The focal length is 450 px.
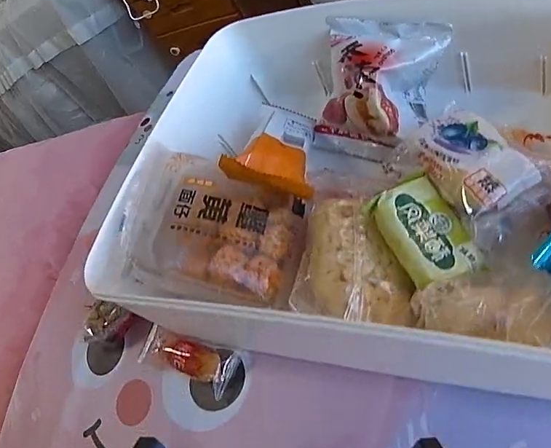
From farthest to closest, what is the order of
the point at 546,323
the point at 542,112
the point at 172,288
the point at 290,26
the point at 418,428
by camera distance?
1. the point at 290,26
2. the point at 542,112
3. the point at 172,288
4. the point at 418,428
5. the point at 546,323

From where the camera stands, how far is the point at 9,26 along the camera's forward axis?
1.331 meters

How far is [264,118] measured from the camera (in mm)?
398

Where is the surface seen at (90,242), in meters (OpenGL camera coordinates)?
(-0.183, -0.012, -0.418)

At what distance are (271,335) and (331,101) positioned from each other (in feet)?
0.588

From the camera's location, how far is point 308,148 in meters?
0.350

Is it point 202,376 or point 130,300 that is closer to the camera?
point 130,300

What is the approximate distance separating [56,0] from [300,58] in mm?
1261

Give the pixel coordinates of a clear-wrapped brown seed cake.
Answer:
(108, 322)

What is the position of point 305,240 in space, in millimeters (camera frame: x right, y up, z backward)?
(17, -9, -259)

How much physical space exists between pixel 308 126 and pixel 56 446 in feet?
1.102

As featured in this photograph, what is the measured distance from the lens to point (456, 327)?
0.594 feet

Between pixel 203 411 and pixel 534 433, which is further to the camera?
pixel 203 411

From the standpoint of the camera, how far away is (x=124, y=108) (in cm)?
154.6

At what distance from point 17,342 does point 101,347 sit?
39.0 cm

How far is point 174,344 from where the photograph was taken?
277 millimetres

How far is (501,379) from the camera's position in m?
0.171

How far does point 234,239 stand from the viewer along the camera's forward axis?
24.7 cm

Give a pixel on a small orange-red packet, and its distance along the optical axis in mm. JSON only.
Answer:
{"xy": [188, 355], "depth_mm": 266}
